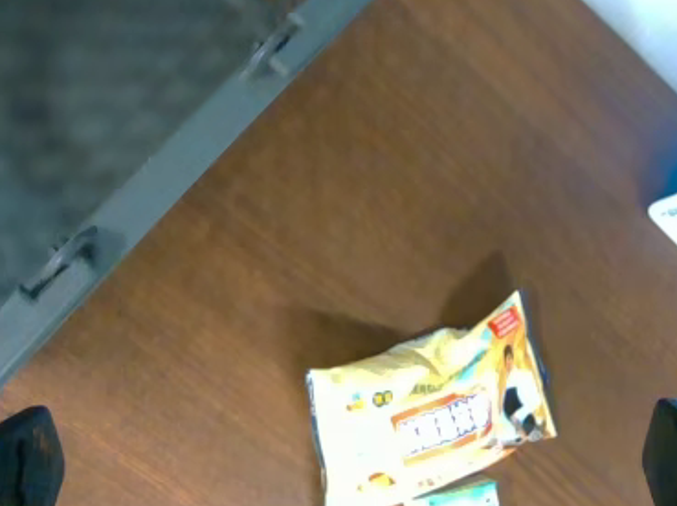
forward distance from the jaw tips along the gripper's pointing direction to the basket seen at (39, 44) (centimetres): 37.1
claw alignment to the basket (centimetres; positive means right and up): [-23.1, 0.2]
